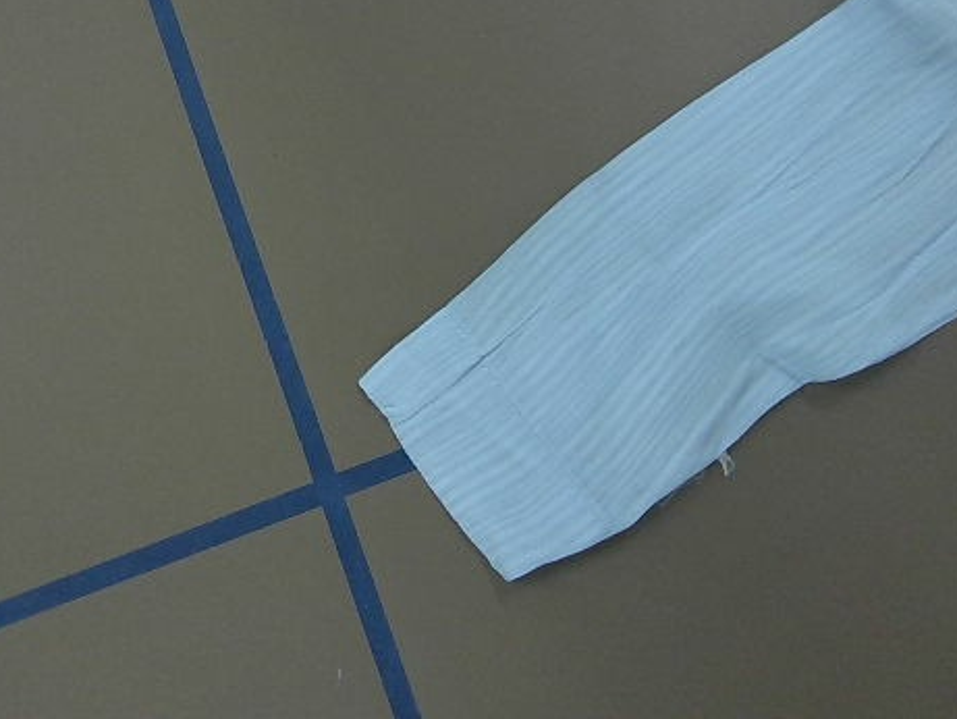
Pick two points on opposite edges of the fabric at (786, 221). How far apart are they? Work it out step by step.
Actual size ≈ 12.8 cm
Edge pixels: (692, 105), (891, 352)
Size in pixels = √((891 - 692)² + (352 - 105)²) = 317 px
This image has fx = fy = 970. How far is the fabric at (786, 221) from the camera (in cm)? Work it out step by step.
Distance from the camera = focal length · actual size / size in pixels = 970 · 12.8 / 317 = 39.2 cm
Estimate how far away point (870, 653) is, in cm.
36.7
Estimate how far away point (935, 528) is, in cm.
37.4
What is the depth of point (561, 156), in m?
0.42
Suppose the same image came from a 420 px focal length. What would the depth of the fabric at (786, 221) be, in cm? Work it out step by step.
Distance from the camera = focal length · actual size / size in pixels = 420 · 12.8 / 317 = 17.0 cm
